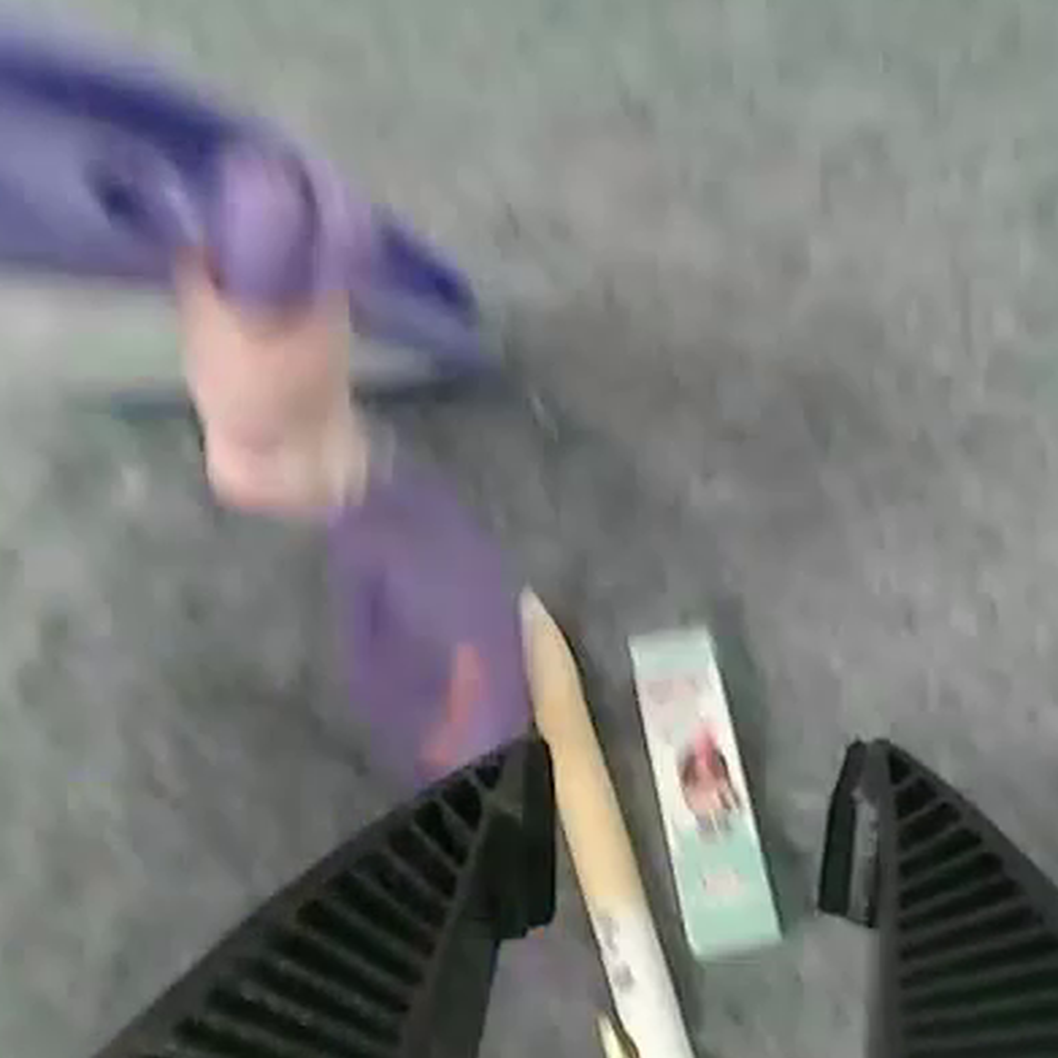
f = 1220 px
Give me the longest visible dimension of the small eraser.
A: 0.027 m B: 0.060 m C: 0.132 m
B
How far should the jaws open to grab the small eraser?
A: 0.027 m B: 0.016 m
B
